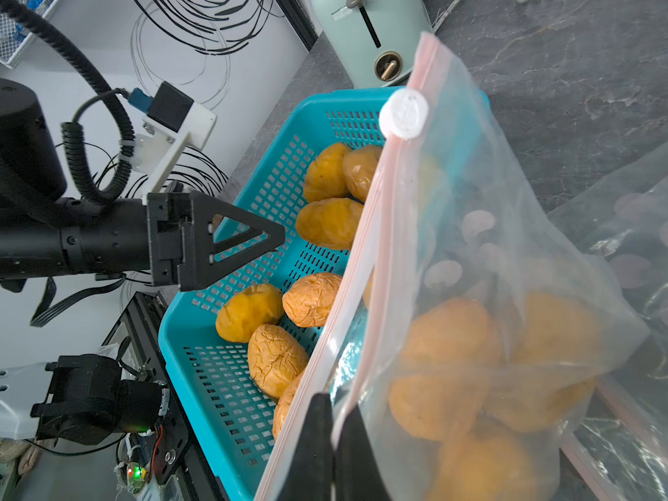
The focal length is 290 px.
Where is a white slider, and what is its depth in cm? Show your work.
Pixel: (405, 113)
Edges: (379, 114), (428, 114)
Span in pixels = 428 − 379 = 49 px
Physical span ≈ 1.6 cm
Depth = focal length × physical span ÷ span in pixels = 290 × 1.6 ÷ 49 = 9.5 cm
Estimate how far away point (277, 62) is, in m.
0.730
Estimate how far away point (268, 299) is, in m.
0.363
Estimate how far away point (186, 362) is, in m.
0.310
